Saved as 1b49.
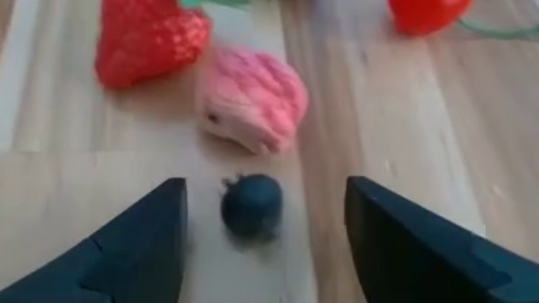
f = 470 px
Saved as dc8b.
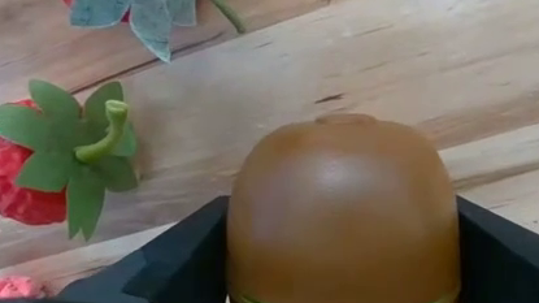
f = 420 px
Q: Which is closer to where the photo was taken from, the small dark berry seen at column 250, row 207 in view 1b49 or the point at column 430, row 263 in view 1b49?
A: The point at column 430, row 263 in view 1b49.
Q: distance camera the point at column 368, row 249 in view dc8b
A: About 7.6 centimetres.
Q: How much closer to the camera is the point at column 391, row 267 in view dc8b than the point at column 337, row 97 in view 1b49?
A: 5.9 centimetres.
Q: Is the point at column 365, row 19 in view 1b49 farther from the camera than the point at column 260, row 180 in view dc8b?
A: Yes.
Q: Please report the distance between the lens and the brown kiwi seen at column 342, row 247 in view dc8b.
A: About 7.7 centimetres.
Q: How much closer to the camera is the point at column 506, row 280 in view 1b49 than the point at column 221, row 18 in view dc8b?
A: 4.3 centimetres.
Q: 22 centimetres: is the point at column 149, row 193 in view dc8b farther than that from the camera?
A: No.
